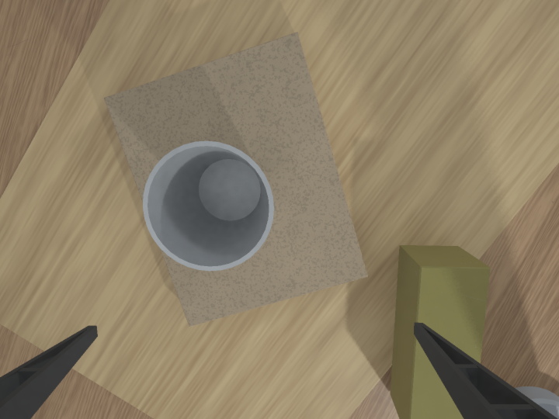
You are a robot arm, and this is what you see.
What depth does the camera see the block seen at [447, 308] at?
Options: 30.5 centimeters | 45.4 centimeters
30.5 centimeters
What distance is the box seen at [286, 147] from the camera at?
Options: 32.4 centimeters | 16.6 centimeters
32.4 centimeters
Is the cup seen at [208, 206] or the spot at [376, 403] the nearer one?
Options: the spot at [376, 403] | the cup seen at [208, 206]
the cup seen at [208, 206]
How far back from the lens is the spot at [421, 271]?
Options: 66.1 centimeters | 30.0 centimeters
30.0 centimeters
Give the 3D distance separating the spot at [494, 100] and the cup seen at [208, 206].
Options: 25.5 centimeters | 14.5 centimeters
25.5 centimeters
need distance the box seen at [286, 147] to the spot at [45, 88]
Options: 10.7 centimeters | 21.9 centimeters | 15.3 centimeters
21.9 centimeters
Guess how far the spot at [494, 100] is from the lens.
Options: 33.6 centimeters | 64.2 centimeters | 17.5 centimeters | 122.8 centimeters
33.6 centimeters
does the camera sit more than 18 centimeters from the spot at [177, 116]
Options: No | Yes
Yes
